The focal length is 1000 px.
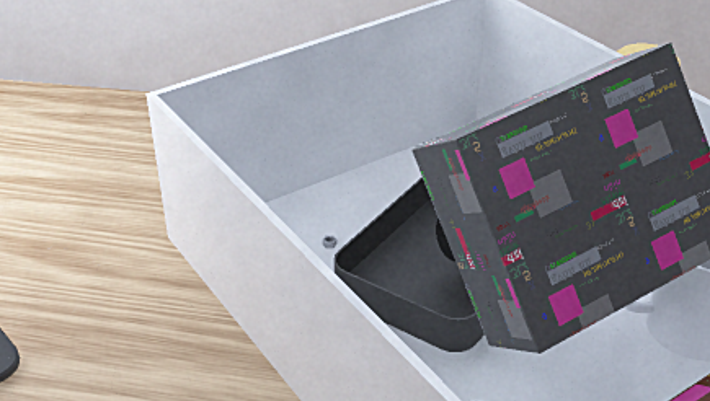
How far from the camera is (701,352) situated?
0.87 m

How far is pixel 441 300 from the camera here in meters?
0.93

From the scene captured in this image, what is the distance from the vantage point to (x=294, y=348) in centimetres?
81.0

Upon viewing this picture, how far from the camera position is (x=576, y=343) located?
2.925 feet

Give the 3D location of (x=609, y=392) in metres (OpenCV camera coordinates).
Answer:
(0.208, 0.158, 0.845)

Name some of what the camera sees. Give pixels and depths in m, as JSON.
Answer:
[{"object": "box", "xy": [578, 199], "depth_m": 0.713}]

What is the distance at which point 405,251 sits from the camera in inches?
38.97

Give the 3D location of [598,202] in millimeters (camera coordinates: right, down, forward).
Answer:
(169, 2, 719)

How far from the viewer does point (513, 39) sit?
42.47 inches

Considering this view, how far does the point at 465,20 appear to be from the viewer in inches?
43.11

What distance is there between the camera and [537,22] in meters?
1.04
